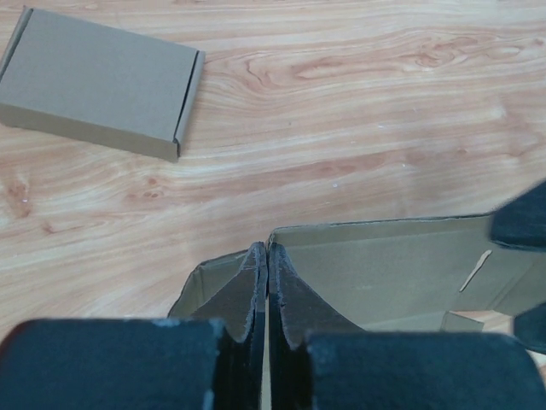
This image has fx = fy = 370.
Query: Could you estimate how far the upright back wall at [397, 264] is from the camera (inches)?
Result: 7.4 inches
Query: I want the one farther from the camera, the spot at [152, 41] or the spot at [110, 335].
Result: The spot at [152, 41]
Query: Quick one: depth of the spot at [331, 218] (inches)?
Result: 11.7 inches
